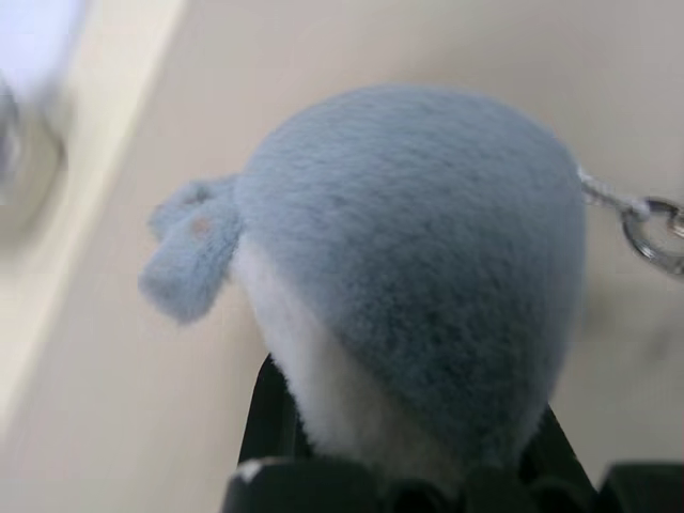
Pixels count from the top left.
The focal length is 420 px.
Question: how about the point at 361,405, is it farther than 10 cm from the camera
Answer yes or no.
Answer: no

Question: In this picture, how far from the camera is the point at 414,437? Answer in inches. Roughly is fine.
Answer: 3

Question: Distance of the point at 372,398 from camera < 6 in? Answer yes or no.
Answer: yes

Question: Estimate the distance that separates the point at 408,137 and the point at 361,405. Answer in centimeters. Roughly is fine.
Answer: 4

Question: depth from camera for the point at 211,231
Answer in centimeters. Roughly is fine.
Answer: 7

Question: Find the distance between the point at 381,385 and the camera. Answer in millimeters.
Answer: 66

